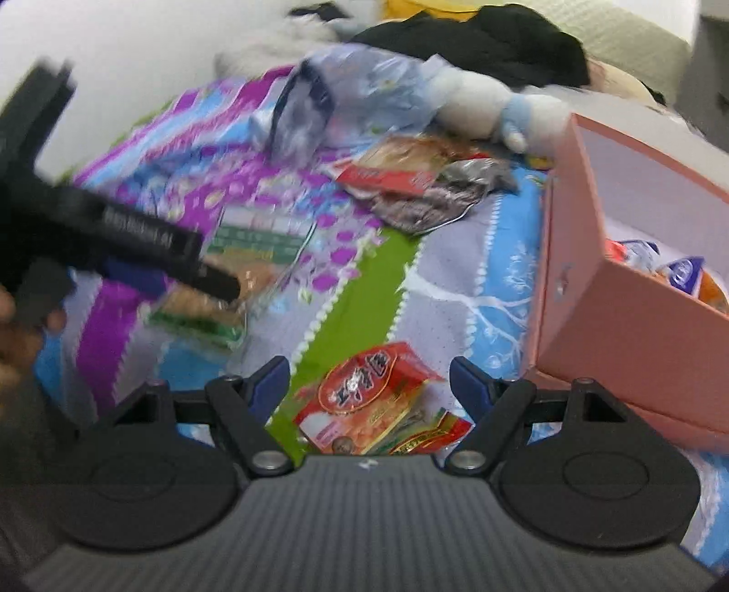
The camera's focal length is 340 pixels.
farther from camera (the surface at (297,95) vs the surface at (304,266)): the surface at (297,95)
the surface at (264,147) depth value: 43.2 cm
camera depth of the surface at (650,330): 12.6 cm
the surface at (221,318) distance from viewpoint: 21.9 cm
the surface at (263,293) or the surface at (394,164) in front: the surface at (263,293)
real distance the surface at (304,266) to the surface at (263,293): 4.2 cm
